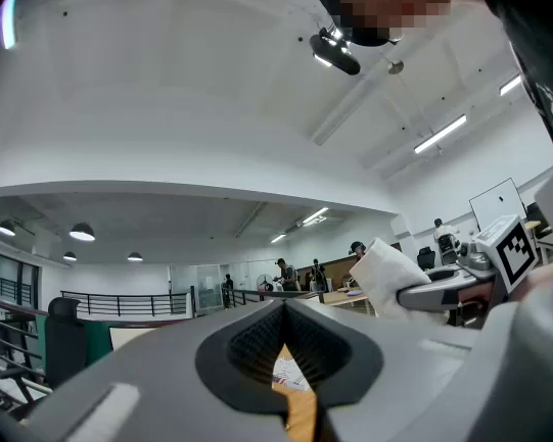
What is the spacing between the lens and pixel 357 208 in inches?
111.48

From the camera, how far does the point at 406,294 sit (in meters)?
0.15

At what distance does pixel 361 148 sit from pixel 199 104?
341.2 centimetres

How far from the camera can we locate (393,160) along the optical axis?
344.8 centimetres

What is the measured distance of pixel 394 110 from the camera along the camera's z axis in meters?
2.22

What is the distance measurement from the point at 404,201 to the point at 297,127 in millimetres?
3579

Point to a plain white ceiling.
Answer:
(165, 85)

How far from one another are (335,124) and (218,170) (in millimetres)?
2313

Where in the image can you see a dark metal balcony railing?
(125, 301)

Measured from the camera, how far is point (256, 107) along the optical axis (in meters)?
2.22

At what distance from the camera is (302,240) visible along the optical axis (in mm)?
6097

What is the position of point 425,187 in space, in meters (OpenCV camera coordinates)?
(3.954, -0.953, 3.034)

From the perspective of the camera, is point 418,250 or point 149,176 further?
point 418,250

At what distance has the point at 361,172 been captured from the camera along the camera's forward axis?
334.9 cm

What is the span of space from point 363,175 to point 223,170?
10.582ft

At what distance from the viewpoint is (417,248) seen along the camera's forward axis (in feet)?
10.53

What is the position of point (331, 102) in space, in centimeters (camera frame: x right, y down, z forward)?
(92.5, -209.4, 222.8)

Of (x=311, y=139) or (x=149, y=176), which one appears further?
(x=311, y=139)
